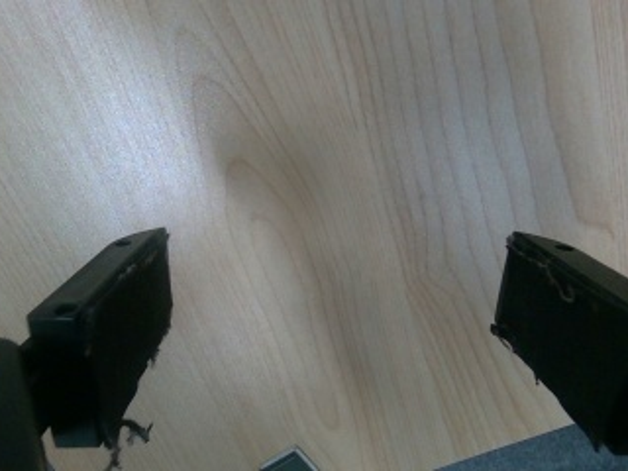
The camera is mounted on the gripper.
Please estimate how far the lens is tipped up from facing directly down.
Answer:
around 20 deg
